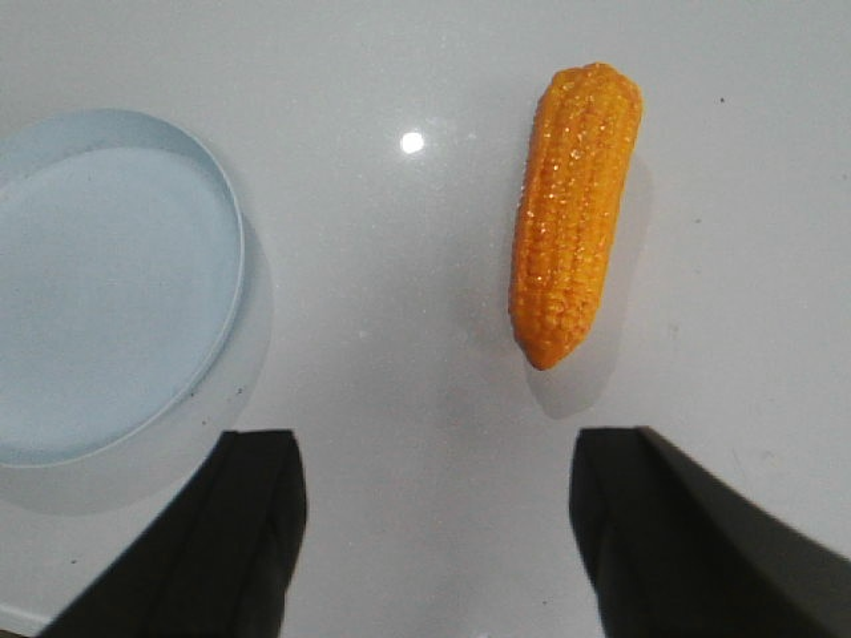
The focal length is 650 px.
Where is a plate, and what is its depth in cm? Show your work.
Location: (122, 242)
Edges: (122, 110), (122, 437)
Size in the image = 437 − 110 = 327 px
Actual size ≈ 17.6 cm
Distance = focal length × actual size ÷ size in the image = 650 × 17.6 ÷ 327 = 35.0 cm
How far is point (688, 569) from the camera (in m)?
0.08
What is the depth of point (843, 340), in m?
0.28
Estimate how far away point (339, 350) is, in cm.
31.1
